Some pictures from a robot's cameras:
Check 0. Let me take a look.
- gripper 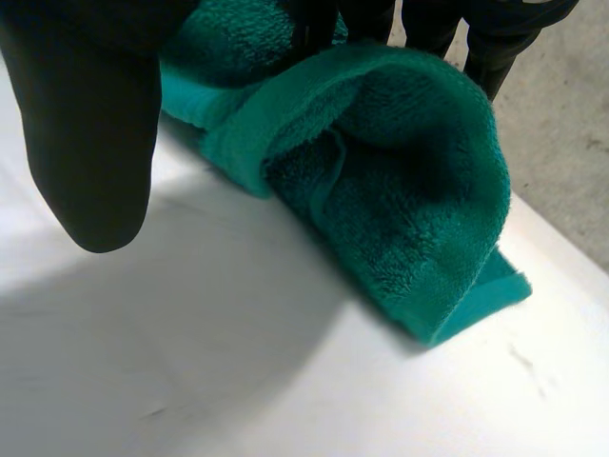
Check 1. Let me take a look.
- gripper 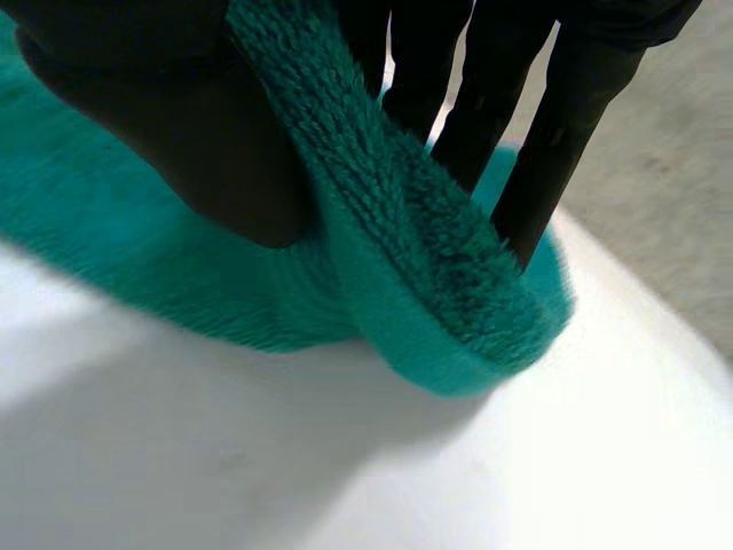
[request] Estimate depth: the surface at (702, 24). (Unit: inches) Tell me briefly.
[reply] About 18.9 inches from the camera.
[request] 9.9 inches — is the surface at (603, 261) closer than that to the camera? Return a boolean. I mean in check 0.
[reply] False
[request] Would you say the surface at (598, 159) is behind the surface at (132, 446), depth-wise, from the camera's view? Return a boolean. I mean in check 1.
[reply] True
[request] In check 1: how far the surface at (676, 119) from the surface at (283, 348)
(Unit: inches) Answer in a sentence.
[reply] It's about 22.2 inches.
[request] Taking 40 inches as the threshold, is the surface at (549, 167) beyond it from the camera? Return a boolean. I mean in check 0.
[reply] False
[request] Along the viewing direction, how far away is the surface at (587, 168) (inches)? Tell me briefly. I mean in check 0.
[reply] Estimated at 19.1 inches.
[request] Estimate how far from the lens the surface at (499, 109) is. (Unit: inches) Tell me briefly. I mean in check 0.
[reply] 20.3 inches or so.
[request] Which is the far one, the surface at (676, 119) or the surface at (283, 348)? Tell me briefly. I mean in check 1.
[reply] Farther: the surface at (676, 119)
